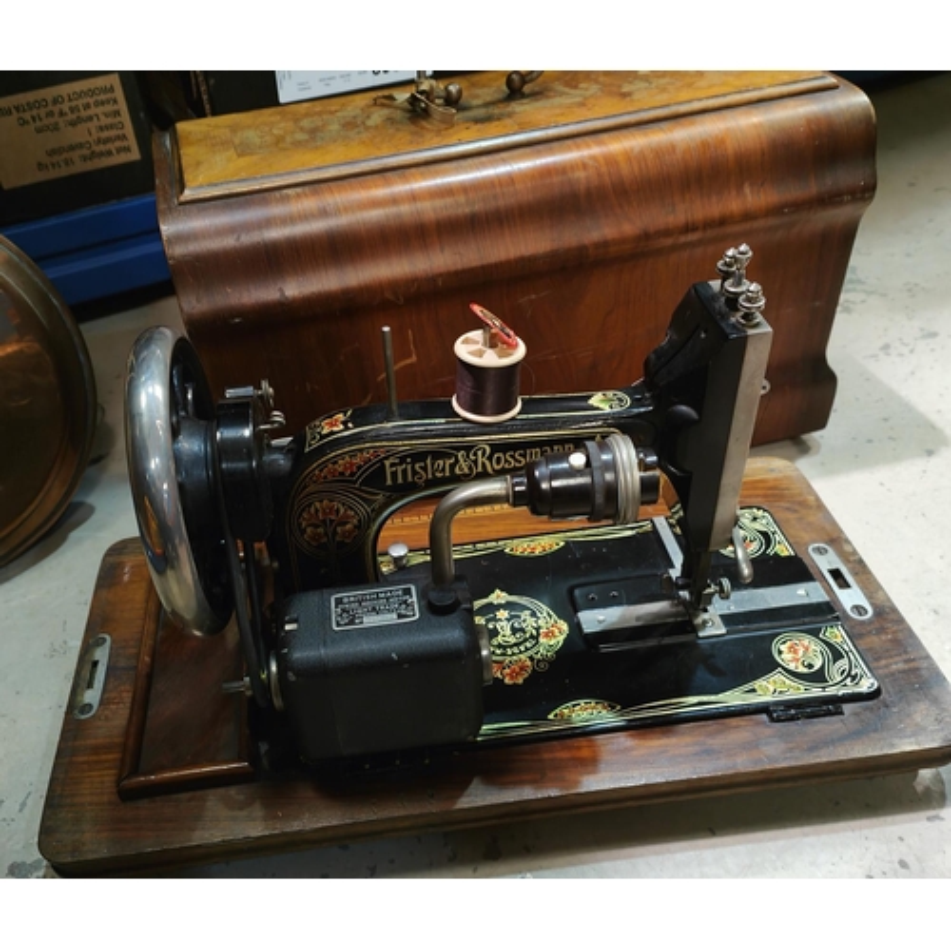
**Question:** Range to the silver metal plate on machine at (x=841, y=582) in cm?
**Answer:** 92.3 centimetres

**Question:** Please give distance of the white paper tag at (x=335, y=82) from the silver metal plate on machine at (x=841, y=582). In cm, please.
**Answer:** 56.3 centimetres

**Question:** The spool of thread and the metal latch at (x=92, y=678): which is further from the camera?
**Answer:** The metal latch

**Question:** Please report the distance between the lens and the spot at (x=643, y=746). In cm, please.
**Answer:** 83.8 centimetres

